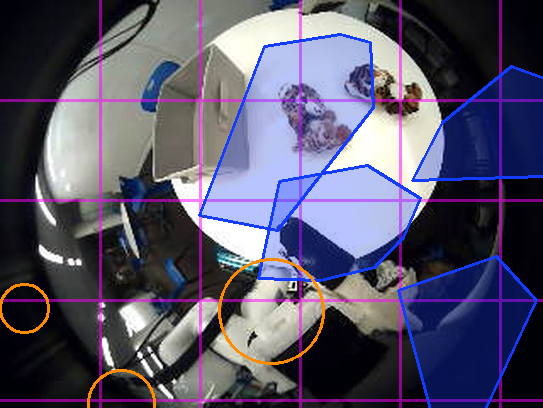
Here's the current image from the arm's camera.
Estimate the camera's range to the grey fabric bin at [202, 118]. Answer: 183 mm
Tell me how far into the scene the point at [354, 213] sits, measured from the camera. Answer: 262 mm
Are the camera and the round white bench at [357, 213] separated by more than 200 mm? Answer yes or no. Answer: yes
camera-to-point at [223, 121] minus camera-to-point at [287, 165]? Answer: -69 mm
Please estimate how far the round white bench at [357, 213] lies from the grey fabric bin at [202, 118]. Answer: 372 mm
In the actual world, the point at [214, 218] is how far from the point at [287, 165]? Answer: 302 mm
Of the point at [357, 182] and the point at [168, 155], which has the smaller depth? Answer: the point at [357, 182]
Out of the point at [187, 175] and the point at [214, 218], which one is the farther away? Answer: the point at [214, 218]
